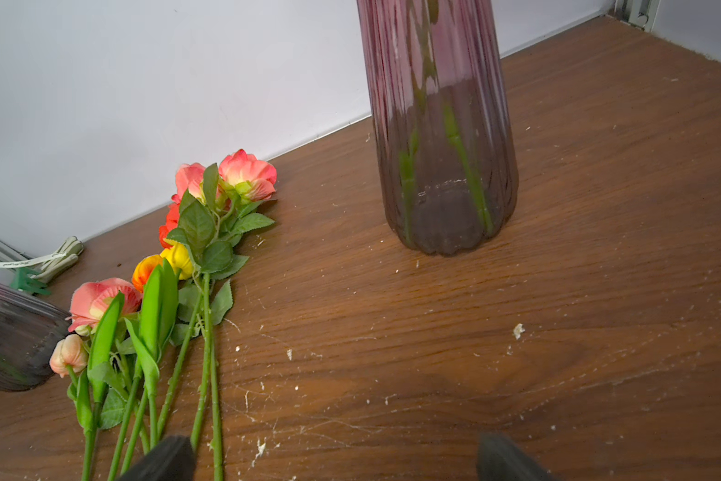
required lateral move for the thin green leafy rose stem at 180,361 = left
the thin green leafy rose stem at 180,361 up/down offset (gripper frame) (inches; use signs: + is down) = 4.6
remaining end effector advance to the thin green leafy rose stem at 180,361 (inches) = 6.8
